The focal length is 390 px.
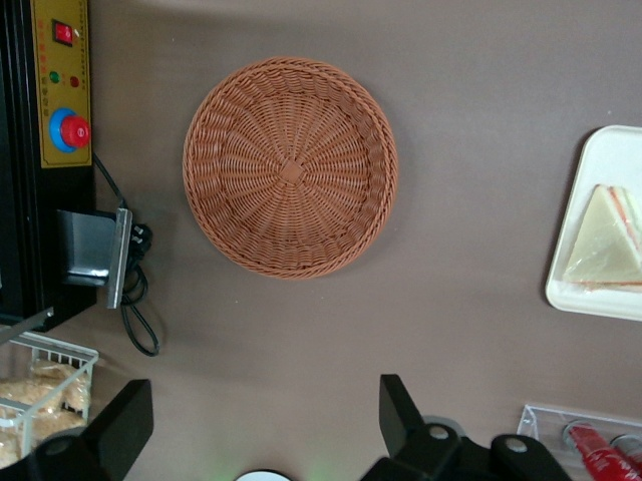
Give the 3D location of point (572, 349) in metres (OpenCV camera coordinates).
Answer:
(0.385, 0.161, 0.599)

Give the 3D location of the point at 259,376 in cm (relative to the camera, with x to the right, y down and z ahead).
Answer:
(-11.1, 22.4, 66.6)

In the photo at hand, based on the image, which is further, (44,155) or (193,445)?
(193,445)

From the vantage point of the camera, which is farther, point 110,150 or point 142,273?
point 142,273

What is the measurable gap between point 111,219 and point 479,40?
1.837ft

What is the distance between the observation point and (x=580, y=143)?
0.53 m

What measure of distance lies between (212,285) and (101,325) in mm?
221

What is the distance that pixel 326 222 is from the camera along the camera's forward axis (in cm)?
57.2

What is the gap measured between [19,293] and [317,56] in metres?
0.50

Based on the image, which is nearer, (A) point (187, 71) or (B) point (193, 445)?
(A) point (187, 71)

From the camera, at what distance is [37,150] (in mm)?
479

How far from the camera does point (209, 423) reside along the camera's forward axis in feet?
2.30

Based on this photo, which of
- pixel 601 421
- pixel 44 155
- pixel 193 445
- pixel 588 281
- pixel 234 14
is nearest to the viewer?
pixel 44 155

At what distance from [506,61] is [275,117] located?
317 millimetres

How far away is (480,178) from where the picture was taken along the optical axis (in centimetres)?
55.1

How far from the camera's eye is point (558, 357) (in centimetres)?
60.5

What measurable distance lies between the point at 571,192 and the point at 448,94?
22.0 centimetres

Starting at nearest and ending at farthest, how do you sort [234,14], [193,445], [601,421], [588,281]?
[234,14] → [588,281] → [601,421] → [193,445]

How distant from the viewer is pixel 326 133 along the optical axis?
0.54 meters

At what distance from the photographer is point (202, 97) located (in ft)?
1.84

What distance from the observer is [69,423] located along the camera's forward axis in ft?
2.23

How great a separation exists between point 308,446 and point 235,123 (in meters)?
0.56

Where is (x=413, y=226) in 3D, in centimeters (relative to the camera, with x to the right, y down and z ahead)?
(13.3, -2.8, 57.7)
